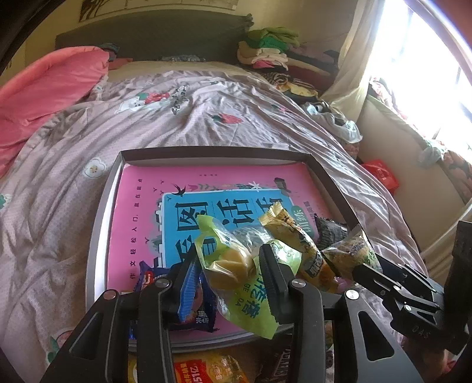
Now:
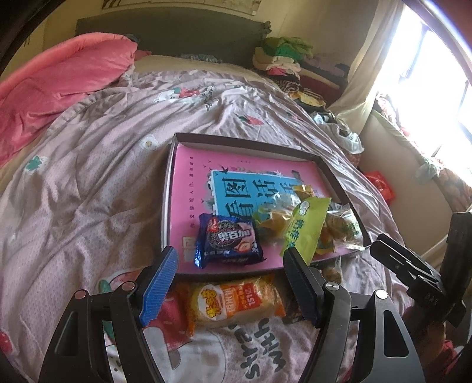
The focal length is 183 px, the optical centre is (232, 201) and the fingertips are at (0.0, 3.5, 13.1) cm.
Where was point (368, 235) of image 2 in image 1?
[378, 251]
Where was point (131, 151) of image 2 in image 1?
[73, 182]
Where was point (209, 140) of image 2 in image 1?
[163, 154]
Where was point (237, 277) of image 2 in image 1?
[177, 353]
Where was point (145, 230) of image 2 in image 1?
[80, 285]
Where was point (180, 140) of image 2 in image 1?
[127, 159]
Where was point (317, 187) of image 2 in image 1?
[310, 198]
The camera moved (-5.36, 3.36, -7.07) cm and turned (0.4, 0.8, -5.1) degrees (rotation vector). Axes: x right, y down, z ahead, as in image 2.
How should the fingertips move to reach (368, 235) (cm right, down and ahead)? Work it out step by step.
Same point in image 1: (378, 251)
Lens distortion: too large to triangulate
Depth by eye ≈ 23.7 cm
Right of the camera ≈ 22.5 cm
Down from the camera ≈ 5.6 cm
From the fingertips = (right, down, depth) − fingertips = (22.5, 5.6, 23.7) − (0.0, 3.5, 13.1) = (22.5, 2.1, 10.6) cm
Between the fingers? no
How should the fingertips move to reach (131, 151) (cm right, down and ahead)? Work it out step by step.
Same point in image 1: (73, 182)
Lens distortion: too large to triangulate
Depth by eye ≈ 23.8 cm
Right of the camera ≈ -15.3 cm
Down from the camera ≈ -7.6 cm
From the fingertips = (right, down, depth) − fingertips = (-15.3, -7.6, 23.8) − (0.0, 3.5, 13.1) = (-15.3, -11.1, 10.7) cm
Between the fingers? no
